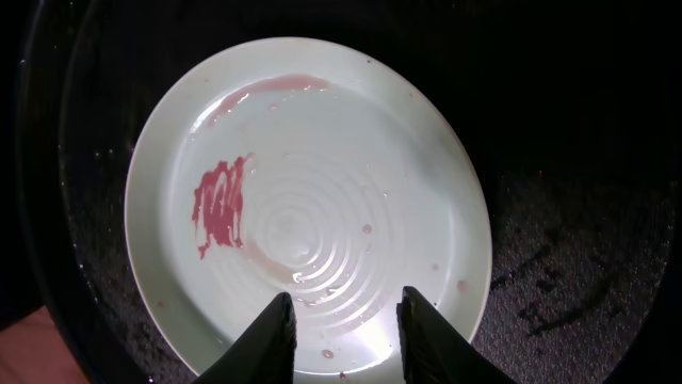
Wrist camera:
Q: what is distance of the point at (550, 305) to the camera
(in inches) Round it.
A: around 6 inches
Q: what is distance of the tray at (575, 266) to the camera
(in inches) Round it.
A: around 6 inches
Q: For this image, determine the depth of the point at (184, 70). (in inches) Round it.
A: around 7 inches
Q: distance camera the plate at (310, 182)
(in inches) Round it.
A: around 7 inches
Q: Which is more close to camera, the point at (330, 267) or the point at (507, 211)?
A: the point at (507, 211)
